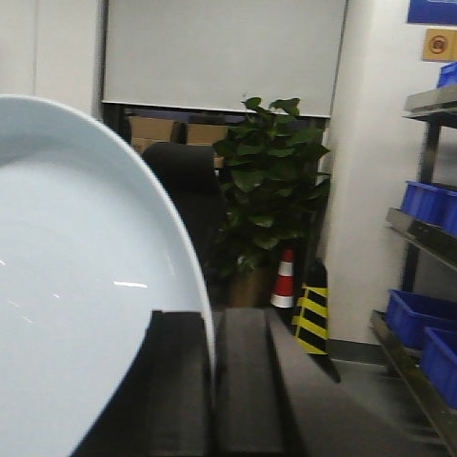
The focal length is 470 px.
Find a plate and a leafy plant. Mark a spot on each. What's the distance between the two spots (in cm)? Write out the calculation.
Plate: at (20, 287), depth: about 16.4 cm
Leafy plant: at (271, 190), depth: about 270.2 cm
Gap in the image plane: about 45.0 cm
Depth gap = 270.2 - 16.4 = 253.8 cm
Distance = sqrt(gap in the image plane^2 + depth gap^2) = sqrt(45.0^2 + 253.8^2) = 257.8 cm
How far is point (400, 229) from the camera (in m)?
2.12
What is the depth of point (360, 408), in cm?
8.0
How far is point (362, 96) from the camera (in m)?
2.26
